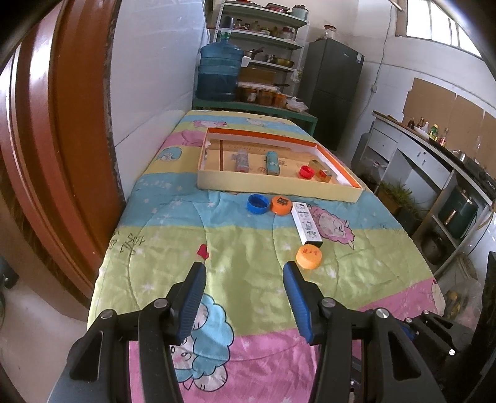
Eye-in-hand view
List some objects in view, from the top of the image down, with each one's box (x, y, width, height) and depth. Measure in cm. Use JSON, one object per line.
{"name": "blue water jug", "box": [196, 29, 48, 72], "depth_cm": 85.6}
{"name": "dark gray refrigerator", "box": [298, 39, 66, 111], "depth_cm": 150.3}
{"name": "shallow cardboard box", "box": [197, 128, 166, 74], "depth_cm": 25.8}
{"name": "small amber box", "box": [308, 159, 25, 24], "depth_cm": 36.1}
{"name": "red bottle cap", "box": [299, 165, 16, 14], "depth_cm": 35.3}
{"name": "green potted plant", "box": [377, 183, 45, 53], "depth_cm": 107.8}
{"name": "blue bottle cap", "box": [247, 194, 23, 21], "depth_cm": 27.1}
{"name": "orange bottle cap", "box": [271, 196, 21, 19], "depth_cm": 25.9}
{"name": "white rectangular box", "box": [291, 202, 32, 46], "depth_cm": 22.8}
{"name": "orange bottle cap", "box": [296, 244, 26, 26], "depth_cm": 19.8}

